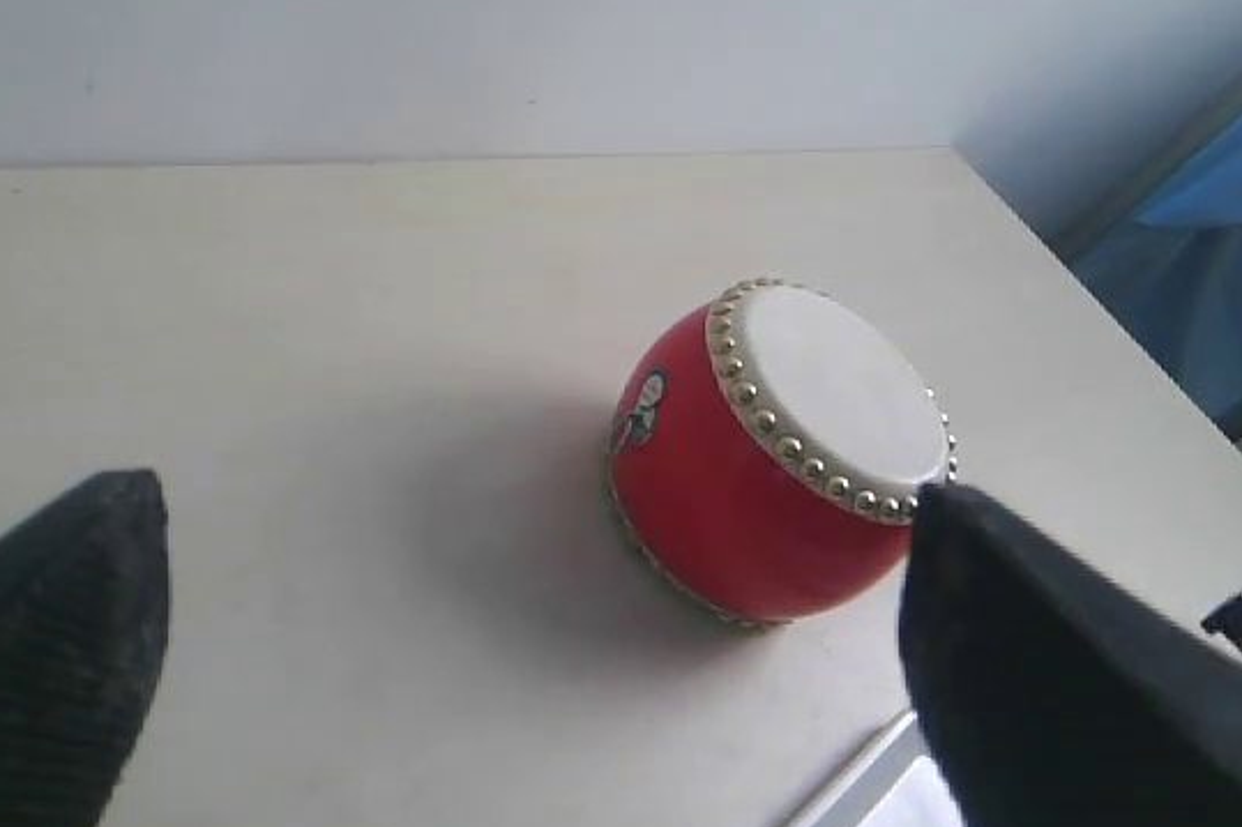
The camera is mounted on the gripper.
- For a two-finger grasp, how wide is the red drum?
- ~13.3 centimetres
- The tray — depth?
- ~45.7 centimetres
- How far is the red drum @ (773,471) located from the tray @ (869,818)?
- ~15.0 centimetres
